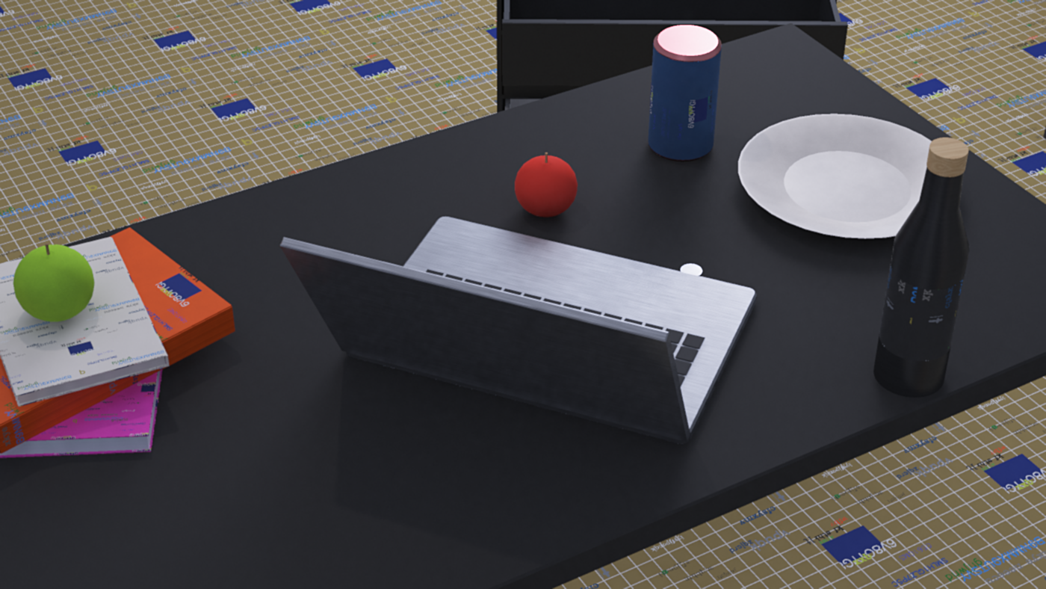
For this image, determine the depth of the coin seen at (692, 269).
1.67 meters
Which of the two, the plate seen at (837, 173) or the bottle seen at (925, 280), is further from the camera?
The plate
what is distance between the spot at pixel (123, 387) and the can seen at (684, 93)
0.61 meters
is the spot at pixel (123, 387) behind the can seen at (684, 93) depth-wise
No
In three-dimensional space, how far apart are the plate seen at (837, 173) and the bottle seen at (925, 280)?
0.35 meters
Where along the depth axis is the spot at pixel (893, 230), counting from the camera?
1.69 meters
What is the depth value of the spot at pixel (376, 175)?
1.79 meters
